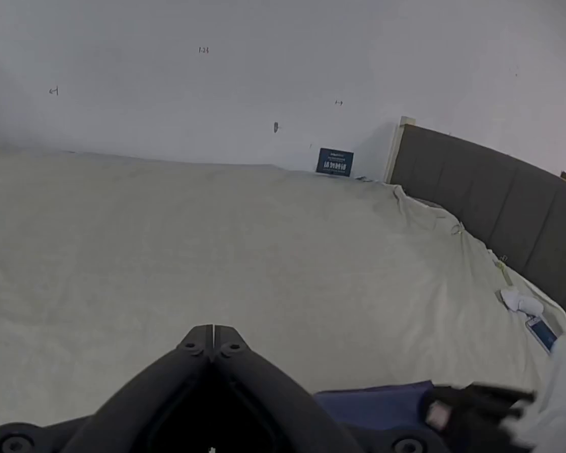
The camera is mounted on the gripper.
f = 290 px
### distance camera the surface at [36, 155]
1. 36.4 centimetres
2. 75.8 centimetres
2.

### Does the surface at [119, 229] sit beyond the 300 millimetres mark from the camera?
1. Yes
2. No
1.

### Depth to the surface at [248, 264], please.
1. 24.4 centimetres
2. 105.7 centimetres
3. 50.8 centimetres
3.

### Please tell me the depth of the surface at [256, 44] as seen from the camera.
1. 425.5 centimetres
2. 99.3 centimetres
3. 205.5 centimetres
2.

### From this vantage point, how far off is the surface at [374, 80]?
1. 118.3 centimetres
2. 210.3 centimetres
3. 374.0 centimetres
1.

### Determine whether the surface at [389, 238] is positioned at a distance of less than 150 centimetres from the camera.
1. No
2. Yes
2.

